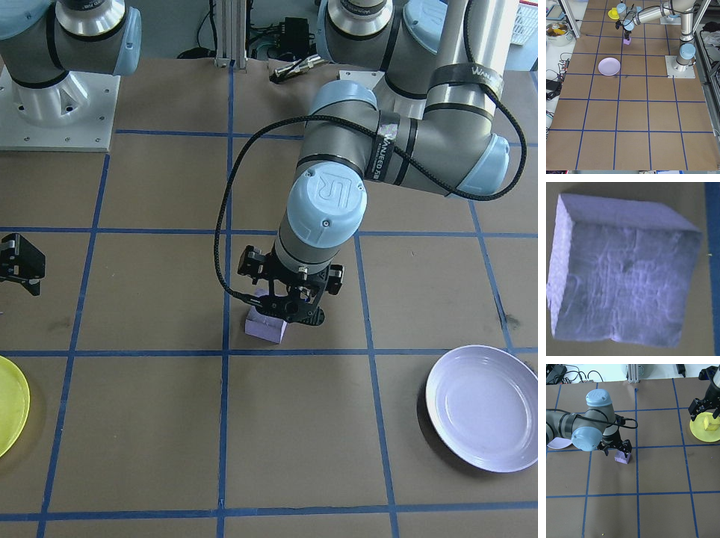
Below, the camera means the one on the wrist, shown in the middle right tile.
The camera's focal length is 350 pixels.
Between the surface at (553, 300) and the surface at (617, 303), the distance is 1.4 inches.
The 3D distance between the light purple block at (622, 280) and the surface at (649, 288) comes to 0.5 inches.
The distance from the camera to the light purple block at (622, 280) is 6.3 inches.
The surface at (555, 322) and the surface at (710, 336) are 5.3 inches apart.
A straight line from the surface at (633, 354) to the surface at (605, 244) would be 4.9 inches long.
Along the camera's viewing axis, the surface at (710, 336) is 10.4 inches out.
Checking the surface at (633, 354) against the surface at (649, 288), the one with less depth is the surface at (649, 288).
